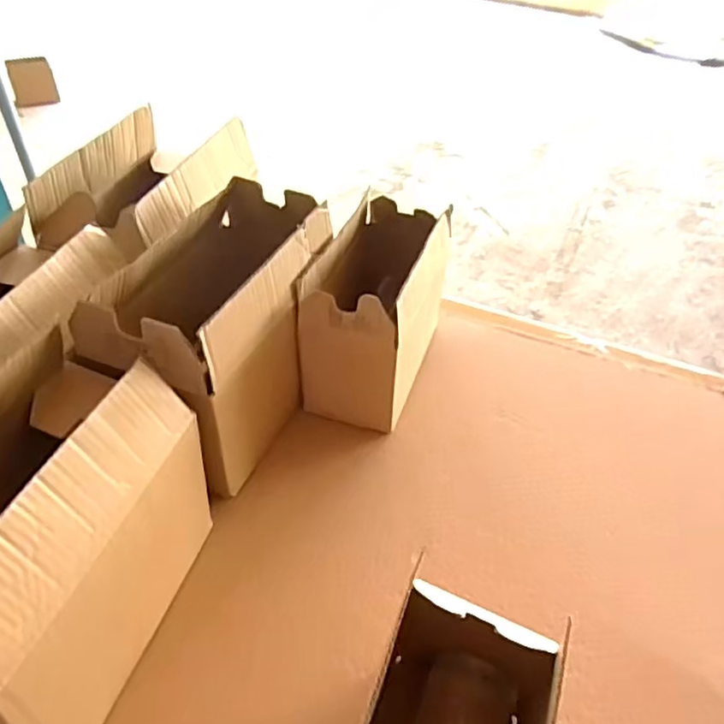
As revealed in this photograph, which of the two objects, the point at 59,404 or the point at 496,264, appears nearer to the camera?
the point at 59,404

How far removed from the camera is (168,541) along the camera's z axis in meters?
0.52

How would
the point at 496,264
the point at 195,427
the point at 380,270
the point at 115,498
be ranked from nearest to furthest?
the point at 115,498
the point at 195,427
the point at 380,270
the point at 496,264

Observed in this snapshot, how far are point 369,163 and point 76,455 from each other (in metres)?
2.45

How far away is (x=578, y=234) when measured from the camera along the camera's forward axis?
2.40m

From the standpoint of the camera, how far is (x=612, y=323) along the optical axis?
2.01m

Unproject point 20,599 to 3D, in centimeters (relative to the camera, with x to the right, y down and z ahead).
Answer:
(-19.7, 13.7, 36.0)

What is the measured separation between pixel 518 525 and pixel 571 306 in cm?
158.4

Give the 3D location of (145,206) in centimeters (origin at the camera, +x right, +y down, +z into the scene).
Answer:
(-20.8, -14.9, 60.0)

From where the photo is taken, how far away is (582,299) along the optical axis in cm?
207.3

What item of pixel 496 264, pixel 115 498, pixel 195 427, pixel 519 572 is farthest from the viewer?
pixel 496 264

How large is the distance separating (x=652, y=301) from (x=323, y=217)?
6.104ft

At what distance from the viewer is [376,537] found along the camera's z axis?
1.963ft

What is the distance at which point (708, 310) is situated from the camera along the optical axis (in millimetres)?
2126

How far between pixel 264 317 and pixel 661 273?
2116 mm

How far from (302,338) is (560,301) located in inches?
64.61

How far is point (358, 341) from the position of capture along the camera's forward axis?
0.60 meters

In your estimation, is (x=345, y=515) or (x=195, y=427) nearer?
(x=195, y=427)

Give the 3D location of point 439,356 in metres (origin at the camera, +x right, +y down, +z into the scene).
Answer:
(0.096, -0.007, 0.771)

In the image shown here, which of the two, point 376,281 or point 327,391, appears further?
point 376,281

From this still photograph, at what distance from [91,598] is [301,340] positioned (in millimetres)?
300

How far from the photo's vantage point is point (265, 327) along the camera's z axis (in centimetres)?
56.1

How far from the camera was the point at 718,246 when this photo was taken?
2450mm
